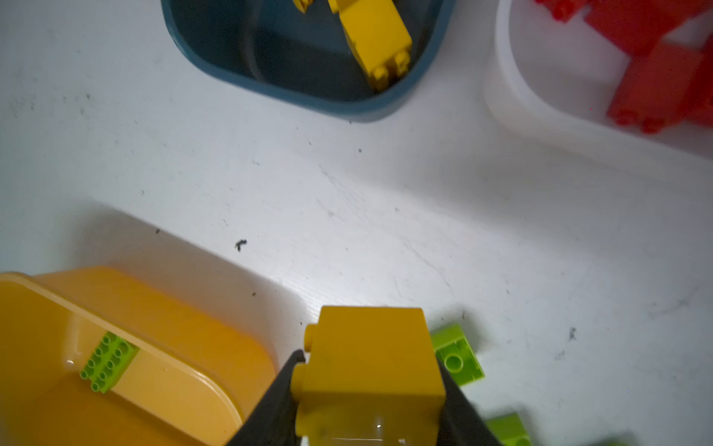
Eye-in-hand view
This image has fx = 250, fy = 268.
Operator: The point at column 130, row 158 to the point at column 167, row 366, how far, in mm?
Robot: 186
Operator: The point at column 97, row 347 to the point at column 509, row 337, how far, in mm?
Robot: 367
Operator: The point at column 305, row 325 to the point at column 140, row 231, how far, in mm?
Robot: 174
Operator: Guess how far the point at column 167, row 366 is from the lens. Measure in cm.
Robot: 24
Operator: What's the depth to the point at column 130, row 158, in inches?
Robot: 9
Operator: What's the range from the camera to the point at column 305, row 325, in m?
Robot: 0.22
